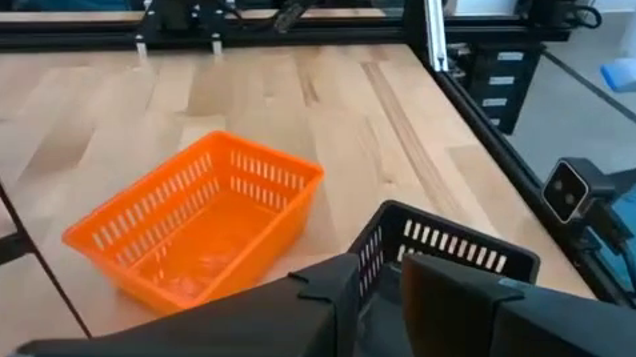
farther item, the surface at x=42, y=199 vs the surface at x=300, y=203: the surface at x=42, y=199
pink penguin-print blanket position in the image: can't see any pink penguin-print blanket
